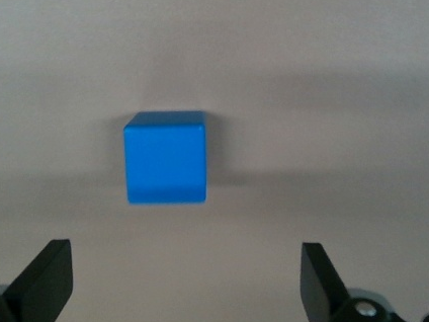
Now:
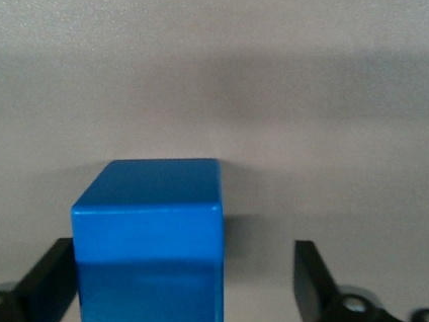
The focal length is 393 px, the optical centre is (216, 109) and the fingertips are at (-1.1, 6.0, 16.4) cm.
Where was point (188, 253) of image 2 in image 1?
[186, 153]
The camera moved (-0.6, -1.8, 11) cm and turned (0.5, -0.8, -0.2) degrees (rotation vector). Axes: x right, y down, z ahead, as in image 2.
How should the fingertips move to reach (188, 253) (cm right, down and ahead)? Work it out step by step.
Same point in image 1: (186, 153)
Lens distortion: small
Without the rotation = (186, 153) rotated by (-0.5, 0.8, 0.2) degrees = (191, 156)
Shift in y = 156 - 253 = -97 px
Pixels from centre = 156 - 109 = 47 px
Depth = (focal length * move down - pixels from centre * move ahead) / shift = (393 * (-1.8) - 47 * 11) / (-97) = (-707.4 - 517) / (-97) = -1224.4 / (-97) = 12.6 cm
Right of the camera = (x - centre x) * depth / focal length = (188 - 216) * 12.6 / 393 = -0.9 cm
Down from the camera = (y - centre y) * depth / focal length = (253 - 109) * 12.6 / 393 = 4.6 cm
From the fingertips = (right, down, depth) - fingertips = (-0.9, 4.6, 12.6) - (-1.1, 6.0, 16.4) = (0.2, -1.4, -3.8) cm
Would closing now pinch that exact spot? maybe
